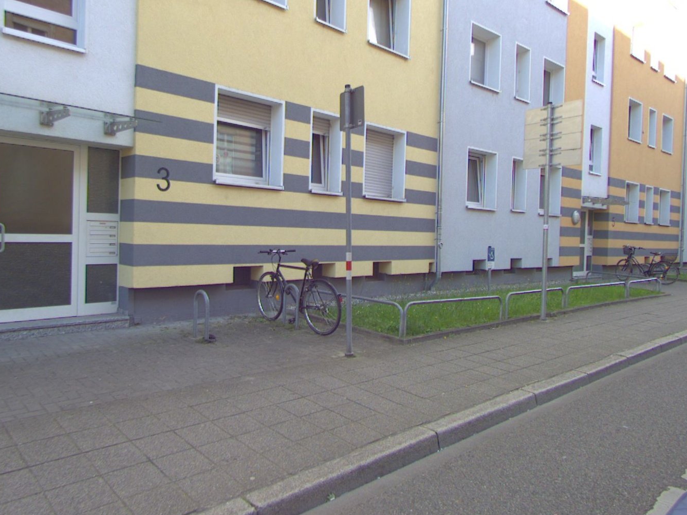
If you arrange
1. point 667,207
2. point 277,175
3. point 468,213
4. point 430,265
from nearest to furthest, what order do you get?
point 277,175 < point 430,265 < point 468,213 < point 667,207

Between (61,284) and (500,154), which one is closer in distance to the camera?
(61,284)

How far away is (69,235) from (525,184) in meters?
11.3

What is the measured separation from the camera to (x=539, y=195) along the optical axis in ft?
46.2

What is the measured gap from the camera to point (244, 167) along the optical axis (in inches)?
312

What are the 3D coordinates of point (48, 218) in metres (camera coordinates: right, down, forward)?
(-5.08, -0.64, 8.31)

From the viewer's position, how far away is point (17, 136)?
5.60 m

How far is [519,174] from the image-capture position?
13918 mm

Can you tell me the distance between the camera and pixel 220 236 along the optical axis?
7248 mm

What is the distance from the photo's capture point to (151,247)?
254 inches

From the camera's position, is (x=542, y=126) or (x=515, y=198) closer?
(x=542, y=126)

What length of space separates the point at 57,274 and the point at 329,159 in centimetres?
489

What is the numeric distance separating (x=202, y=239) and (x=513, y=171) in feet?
29.3

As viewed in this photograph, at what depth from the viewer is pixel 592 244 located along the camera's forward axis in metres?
17.6

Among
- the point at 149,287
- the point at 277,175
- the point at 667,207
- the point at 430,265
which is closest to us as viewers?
the point at 149,287

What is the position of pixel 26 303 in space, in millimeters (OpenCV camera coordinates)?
(-3832, 535, 5847)

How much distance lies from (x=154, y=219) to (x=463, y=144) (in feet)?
25.0

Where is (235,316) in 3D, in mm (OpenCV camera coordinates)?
(-1591, 822, 7356)

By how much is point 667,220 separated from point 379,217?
55.3ft

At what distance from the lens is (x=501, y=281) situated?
1336 cm

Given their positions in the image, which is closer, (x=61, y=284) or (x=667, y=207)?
(x=61, y=284)

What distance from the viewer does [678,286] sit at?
15318 mm

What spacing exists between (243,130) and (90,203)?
2725 millimetres
